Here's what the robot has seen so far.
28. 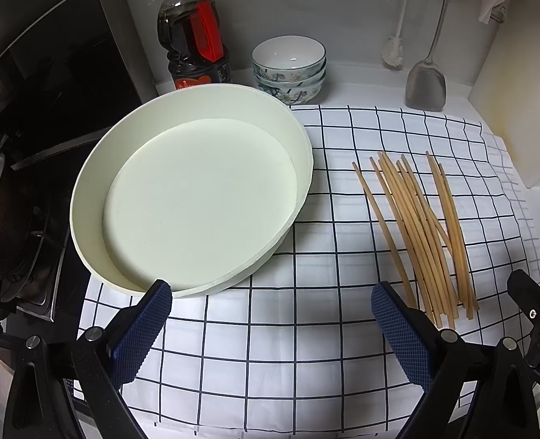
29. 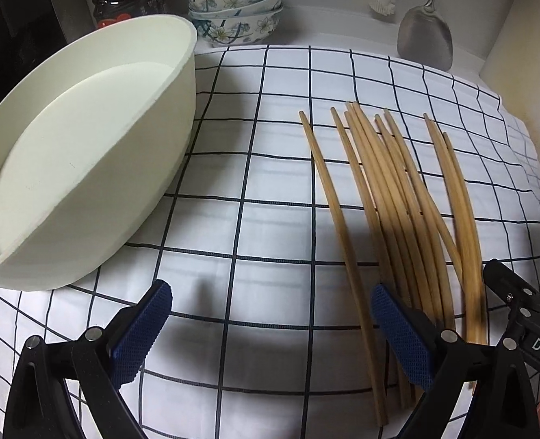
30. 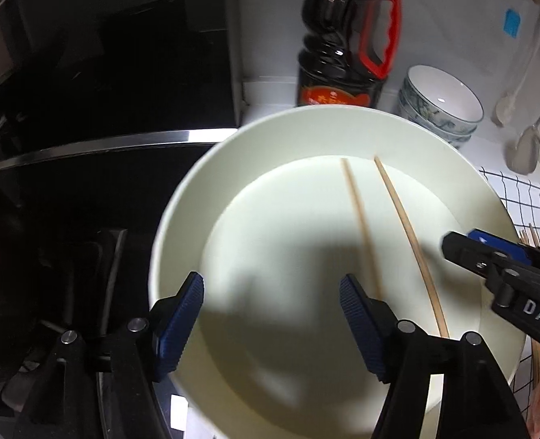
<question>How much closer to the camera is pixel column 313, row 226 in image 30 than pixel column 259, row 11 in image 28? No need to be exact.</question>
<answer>4 inches</answer>
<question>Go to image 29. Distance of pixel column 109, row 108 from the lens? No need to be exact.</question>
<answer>7 inches</answer>
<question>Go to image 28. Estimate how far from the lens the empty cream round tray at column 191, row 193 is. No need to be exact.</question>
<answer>11 inches</answer>
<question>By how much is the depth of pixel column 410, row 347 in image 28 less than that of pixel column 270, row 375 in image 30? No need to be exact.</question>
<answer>3 inches</answer>
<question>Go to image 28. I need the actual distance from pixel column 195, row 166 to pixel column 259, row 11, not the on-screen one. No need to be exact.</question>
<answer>11 inches</answer>
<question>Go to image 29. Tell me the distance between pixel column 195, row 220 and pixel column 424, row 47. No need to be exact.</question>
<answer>13 inches</answer>
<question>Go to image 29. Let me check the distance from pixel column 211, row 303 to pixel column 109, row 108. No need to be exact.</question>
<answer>7 inches</answer>
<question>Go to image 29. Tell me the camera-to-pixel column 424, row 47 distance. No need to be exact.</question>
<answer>8 inches</answer>
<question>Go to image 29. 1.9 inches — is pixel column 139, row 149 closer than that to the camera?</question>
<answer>No</answer>
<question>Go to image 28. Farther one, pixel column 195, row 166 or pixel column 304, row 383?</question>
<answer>Pixel column 195, row 166</answer>
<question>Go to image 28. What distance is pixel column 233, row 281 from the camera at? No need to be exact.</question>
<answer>8 inches</answer>
